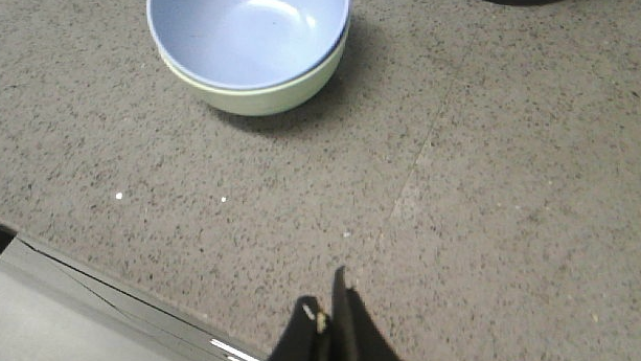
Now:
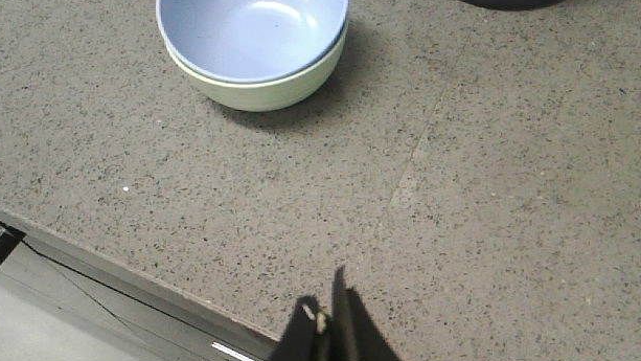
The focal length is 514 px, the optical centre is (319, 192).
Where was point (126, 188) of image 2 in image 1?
[119, 196]
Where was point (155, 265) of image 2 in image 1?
[150, 277]
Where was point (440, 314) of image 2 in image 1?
[443, 330]
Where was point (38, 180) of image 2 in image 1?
[28, 186]
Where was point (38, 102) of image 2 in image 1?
[27, 102]
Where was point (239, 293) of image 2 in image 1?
[237, 307]
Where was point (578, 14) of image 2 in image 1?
[590, 9]
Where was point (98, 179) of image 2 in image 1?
[91, 185]
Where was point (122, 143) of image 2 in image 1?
[115, 147]
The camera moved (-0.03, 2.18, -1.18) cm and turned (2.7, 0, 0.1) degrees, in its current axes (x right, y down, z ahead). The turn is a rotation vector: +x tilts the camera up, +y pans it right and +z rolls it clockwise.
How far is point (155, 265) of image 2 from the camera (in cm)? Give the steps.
In image 1: (150, 277)
Lens distortion: small
Corrected for the turn = (150, 277) rotated by (-2.7, 0, -0.1) degrees = (149, 302)
Disparity in y = 302 - 265 = 37 px
Pixels from centre = 302 - 192 = 110 px
Depth = (focal length * move down - pixels from centre * move ahead) / disparity = (514 * 2.18 - 110 * (-1.18)) / 37 = (1120.52 - (-129.8)) / 37 = 1250.32 / 37 = 33.8 cm
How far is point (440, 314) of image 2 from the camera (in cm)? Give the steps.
In image 1: (443, 330)
Lens distortion: small
Corrected for the turn = (443, 330) rotated by (-2.7, 0, -0.1) degrees = (445, 356)
Disparity in y = 356 - 314 = 42 px
Pixels from centre = 356 - 192 = 164 px
Depth = (focal length * move down - pixels from centre * move ahead) / disparity = (514 * 2.18 - 164 * (-1.18)) / 42 = (1120.52 - (-193.52)) / 42 = 1314.04 / 42 = 31.3 cm
